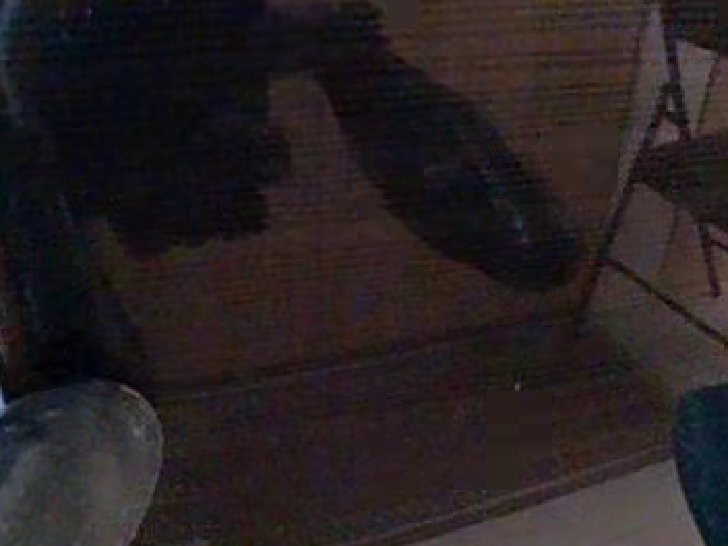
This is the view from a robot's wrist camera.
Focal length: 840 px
Tell me if pixel [56, 418] is beyond 20 centimetres from the camera.
=> nope
Tell me if pixel [145, 429] is beyond 6 centimetres from the camera.
=> yep
Tell me if pixel [46, 487] is beyond 4 centimetres from the camera.
=> yep
Tell me if pixel [69, 441] is beyond 4.1 centimetres from the camera.
=> yep
Let me check the distance from pixel [56, 418] to pixel [145, 429]. Roughly is fine. Tell me briefly.
=> Roughly 1 centimetre in a straight line.
Using depth, how far is pixel [69, 441] from pixel [46, 487]? Roughly is fine. Tell me briefly.
=> Looks like 1 centimetre.
